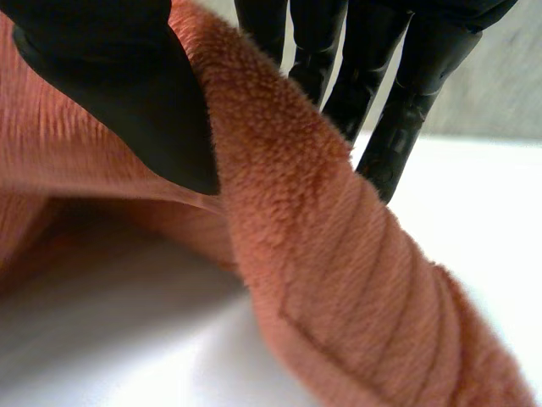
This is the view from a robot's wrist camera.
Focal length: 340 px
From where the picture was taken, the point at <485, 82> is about 51.9 cm away.
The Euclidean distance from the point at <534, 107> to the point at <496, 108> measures 4.7 cm.
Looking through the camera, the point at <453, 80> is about 54.4 cm away.
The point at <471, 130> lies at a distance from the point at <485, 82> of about 7.5 cm.
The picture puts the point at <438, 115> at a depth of 57.3 cm.
